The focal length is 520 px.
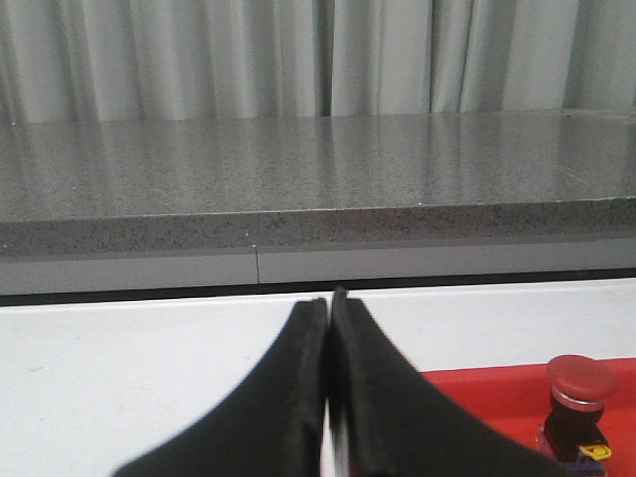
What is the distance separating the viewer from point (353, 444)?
74 millimetres

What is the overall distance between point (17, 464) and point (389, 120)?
83.3 cm

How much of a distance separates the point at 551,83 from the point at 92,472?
101.7 cm

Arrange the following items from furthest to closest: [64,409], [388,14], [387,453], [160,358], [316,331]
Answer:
[388,14]
[160,358]
[64,409]
[316,331]
[387,453]

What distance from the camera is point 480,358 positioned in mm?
460

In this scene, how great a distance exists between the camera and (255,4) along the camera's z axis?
97.3 cm

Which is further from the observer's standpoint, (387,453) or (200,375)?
(200,375)

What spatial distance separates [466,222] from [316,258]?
16.6cm

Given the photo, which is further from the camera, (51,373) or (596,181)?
(596,181)

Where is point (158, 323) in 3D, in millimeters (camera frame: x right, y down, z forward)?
(-160, 85, 531)

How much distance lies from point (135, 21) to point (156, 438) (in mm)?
871

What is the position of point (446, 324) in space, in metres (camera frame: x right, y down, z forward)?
(0.126, 0.084, 0.512)

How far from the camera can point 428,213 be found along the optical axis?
1.791 feet

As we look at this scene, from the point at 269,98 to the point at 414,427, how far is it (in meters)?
1.047

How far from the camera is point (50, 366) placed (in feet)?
1.547

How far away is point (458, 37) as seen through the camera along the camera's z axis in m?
0.992

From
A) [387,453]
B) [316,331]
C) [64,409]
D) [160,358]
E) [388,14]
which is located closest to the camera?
[387,453]

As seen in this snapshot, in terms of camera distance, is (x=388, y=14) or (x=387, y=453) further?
(x=388, y=14)

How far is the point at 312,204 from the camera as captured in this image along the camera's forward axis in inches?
22.07

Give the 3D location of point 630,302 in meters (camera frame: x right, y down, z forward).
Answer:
(0.322, 0.066, 0.538)

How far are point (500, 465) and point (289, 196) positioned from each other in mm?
534

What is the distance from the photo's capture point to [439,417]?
0.072 meters

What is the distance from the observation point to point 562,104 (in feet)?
3.411
